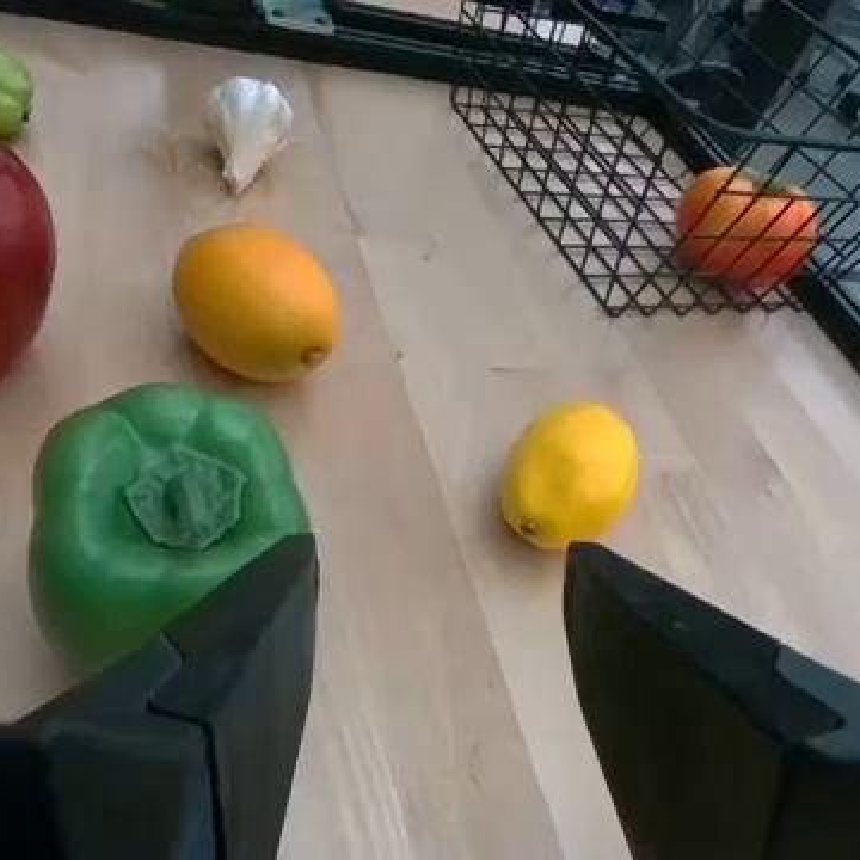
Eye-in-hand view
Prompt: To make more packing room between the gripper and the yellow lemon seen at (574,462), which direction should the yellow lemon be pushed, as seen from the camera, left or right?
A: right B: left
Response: A

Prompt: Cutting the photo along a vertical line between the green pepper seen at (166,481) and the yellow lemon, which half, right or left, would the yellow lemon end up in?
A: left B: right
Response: B

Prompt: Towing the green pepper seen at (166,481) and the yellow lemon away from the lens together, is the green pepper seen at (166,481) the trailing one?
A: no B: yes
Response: B

